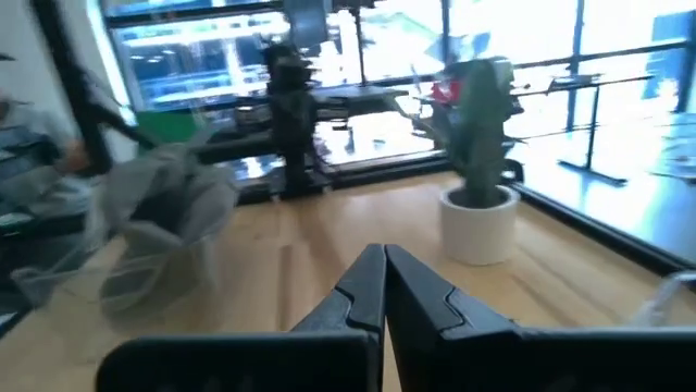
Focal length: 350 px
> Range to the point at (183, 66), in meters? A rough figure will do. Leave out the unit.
3.04
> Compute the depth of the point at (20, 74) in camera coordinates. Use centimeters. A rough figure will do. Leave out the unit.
143
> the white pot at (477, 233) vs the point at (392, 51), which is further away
point at (392, 51)
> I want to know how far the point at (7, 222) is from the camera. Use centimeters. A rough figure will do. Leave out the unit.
68
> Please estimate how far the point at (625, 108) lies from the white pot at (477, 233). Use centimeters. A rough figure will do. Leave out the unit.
418
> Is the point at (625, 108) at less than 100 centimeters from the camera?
no
